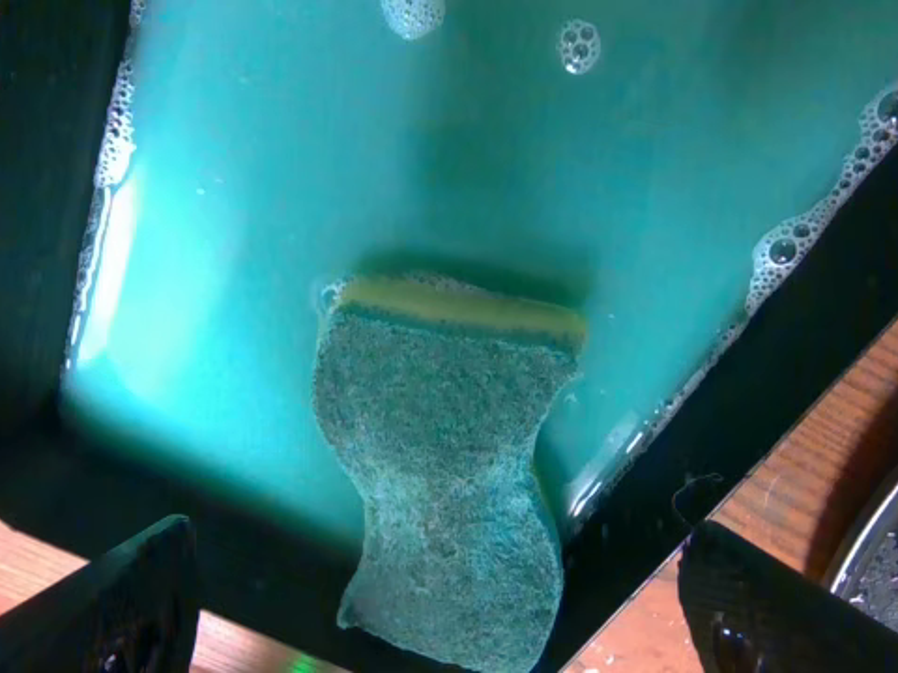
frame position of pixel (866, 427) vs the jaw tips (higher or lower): higher
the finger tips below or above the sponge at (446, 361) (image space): below
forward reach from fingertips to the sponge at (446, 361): 2.5 inches
